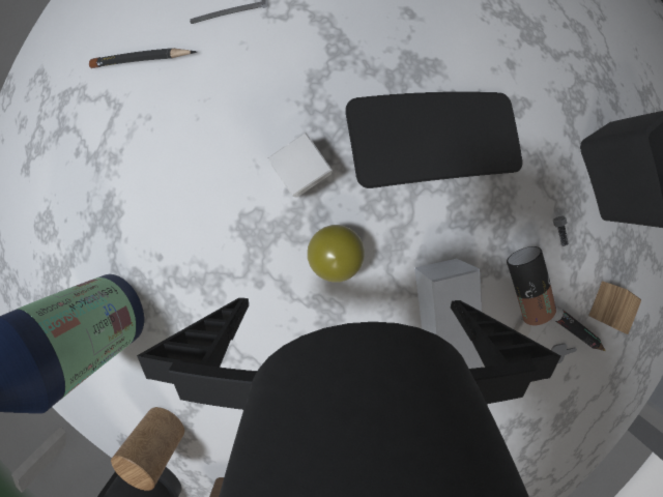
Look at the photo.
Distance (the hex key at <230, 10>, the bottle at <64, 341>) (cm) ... 28.2
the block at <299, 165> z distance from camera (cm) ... 18.9
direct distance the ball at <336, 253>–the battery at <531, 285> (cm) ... 16.1
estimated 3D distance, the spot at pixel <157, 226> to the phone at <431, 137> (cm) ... 23.0
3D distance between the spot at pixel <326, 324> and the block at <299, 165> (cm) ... 12.6
